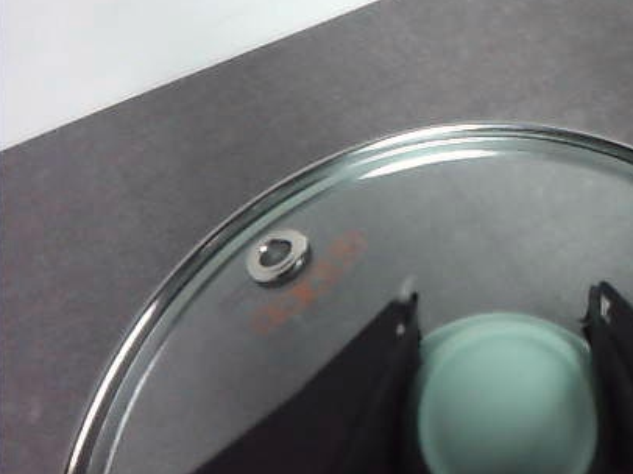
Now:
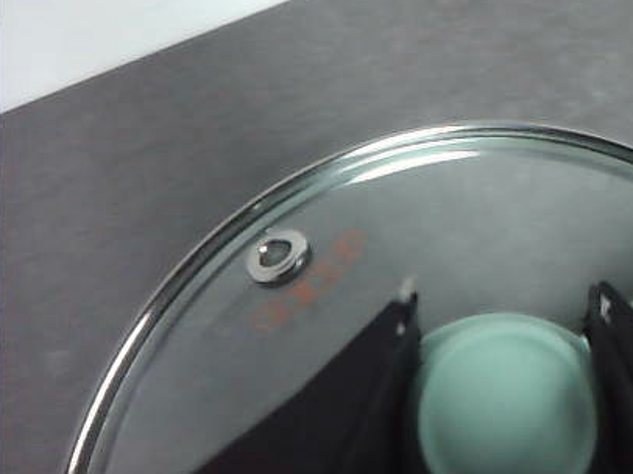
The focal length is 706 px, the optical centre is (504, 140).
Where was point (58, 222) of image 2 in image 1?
[140, 224]
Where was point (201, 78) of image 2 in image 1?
[274, 85]
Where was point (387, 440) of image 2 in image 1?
on the gripper
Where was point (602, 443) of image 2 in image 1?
on the gripper
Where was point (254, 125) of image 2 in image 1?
[326, 131]
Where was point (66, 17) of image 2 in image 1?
[148, 26]
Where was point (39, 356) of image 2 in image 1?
hidden
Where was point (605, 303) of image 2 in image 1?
on the gripper
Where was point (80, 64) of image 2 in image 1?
[158, 71]
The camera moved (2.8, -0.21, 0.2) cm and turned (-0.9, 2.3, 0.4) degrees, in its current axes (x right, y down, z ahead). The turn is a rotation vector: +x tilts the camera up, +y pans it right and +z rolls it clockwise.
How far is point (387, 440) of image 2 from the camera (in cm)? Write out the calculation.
Match in image 1: it moves with the camera, so can't triangulate
Estimated depth ≈ 9.7 cm
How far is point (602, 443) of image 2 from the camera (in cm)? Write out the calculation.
Match in image 1: it moves with the camera, so can't triangulate
Estimated depth ≈ 9.5 cm
